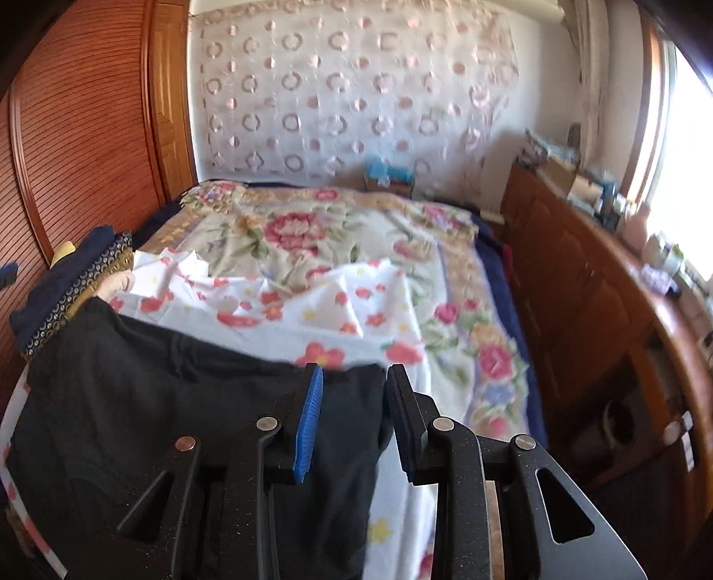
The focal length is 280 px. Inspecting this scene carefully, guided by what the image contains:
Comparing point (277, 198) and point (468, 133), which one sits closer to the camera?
point (277, 198)

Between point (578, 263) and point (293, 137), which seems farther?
point (293, 137)

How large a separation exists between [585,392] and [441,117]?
5.786ft

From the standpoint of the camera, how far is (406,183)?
162.5cm

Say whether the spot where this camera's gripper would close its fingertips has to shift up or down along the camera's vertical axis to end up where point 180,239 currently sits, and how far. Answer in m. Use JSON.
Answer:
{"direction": "up", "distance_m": 0.272}

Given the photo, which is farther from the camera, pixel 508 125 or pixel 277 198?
pixel 508 125

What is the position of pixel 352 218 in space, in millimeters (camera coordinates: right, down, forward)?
(-4, -344, 1039)

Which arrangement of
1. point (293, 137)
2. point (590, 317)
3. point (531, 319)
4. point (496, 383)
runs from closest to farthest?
point (496, 383) → point (590, 317) → point (531, 319) → point (293, 137)

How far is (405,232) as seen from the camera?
1001 millimetres

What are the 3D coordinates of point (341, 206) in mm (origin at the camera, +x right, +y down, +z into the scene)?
(-51, -419, 1108)

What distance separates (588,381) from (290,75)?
92.55 inches

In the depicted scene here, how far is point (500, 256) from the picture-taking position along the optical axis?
39.52 inches

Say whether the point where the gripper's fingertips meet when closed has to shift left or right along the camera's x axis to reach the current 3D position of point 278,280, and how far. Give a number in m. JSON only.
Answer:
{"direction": "left", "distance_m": 0.204}

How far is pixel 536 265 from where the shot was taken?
132.9 centimetres

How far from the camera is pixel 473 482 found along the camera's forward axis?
0.174 ft

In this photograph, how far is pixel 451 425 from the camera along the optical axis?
0.246 ft

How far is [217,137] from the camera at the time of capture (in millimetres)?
1625

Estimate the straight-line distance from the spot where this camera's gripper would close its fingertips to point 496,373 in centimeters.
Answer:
54.7

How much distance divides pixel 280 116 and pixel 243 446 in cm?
204.3

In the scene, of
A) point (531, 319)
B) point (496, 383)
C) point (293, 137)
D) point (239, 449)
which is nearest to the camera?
point (239, 449)

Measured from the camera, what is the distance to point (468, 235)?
1.036 metres

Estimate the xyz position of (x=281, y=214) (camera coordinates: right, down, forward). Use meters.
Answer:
(-0.284, -0.362, 1.024)

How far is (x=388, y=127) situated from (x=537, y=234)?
1.158 metres

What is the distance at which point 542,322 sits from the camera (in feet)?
4.037

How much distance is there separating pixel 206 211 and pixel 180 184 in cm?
111.0

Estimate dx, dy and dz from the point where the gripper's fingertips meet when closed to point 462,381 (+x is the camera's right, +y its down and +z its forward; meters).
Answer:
(0.226, 0.117, 0.408)

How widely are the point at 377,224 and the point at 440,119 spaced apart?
3.703ft
